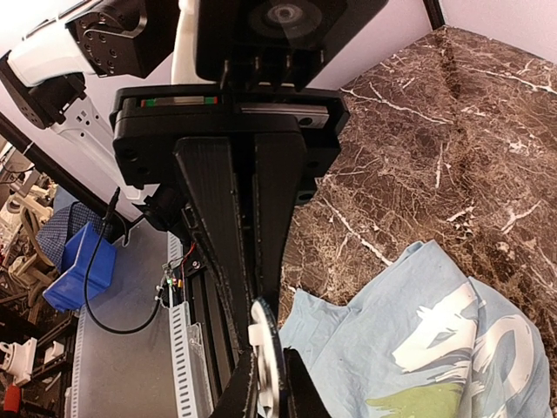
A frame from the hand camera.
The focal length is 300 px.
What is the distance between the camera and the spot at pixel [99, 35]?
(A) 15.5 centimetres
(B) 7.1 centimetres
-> A
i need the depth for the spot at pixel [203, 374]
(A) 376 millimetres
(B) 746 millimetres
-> A
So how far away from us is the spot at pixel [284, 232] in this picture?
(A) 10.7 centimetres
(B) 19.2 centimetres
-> A
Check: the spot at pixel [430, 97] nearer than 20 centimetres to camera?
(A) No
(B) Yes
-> A
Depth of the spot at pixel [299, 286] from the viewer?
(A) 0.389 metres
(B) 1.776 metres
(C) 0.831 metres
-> A
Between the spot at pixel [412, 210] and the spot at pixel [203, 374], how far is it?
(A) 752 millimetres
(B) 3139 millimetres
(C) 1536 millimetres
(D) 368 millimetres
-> D
